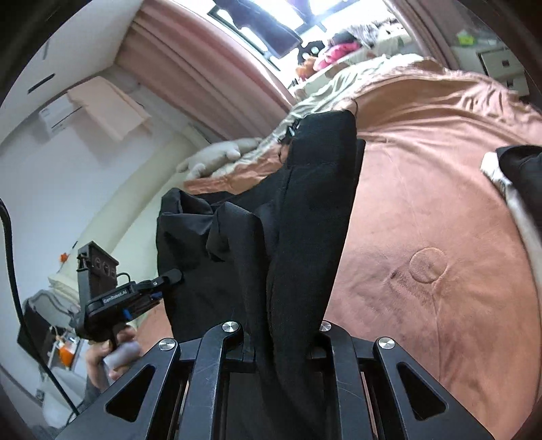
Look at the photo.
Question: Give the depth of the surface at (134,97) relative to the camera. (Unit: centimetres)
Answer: 141.6 cm.

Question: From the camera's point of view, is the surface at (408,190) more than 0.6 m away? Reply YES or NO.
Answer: NO.

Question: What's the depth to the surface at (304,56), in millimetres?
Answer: 1524 mm.

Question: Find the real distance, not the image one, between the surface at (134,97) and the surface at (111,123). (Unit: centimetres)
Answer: 60.2 cm.

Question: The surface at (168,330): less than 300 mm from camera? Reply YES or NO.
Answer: NO.

